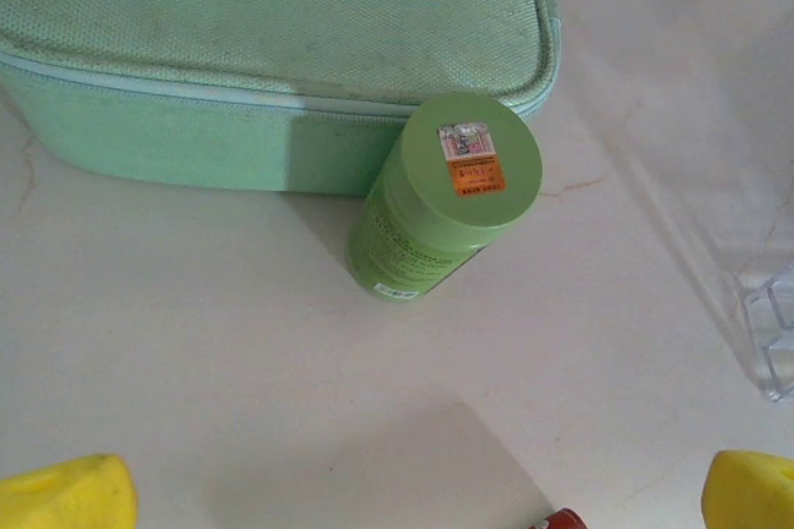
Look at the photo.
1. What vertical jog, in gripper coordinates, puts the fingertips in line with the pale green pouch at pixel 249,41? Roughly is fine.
0.06 metres up
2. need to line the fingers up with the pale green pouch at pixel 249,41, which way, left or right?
Left
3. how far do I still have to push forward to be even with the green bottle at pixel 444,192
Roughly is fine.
0.10 metres
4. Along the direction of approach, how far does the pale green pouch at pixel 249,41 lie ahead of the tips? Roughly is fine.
0.14 metres
